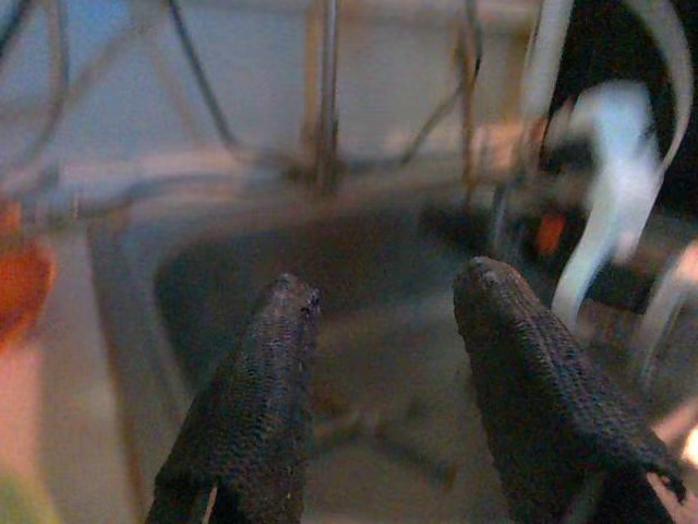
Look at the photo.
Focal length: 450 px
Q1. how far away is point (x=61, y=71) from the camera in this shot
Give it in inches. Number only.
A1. 15.2

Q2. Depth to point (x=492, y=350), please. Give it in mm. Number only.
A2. 80

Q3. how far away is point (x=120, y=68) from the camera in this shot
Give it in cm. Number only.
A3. 41.2

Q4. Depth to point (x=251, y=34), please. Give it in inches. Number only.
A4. 18.5

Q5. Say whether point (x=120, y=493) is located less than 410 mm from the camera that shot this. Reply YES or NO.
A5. YES.

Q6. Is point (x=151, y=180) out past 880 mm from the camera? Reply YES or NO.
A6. NO.

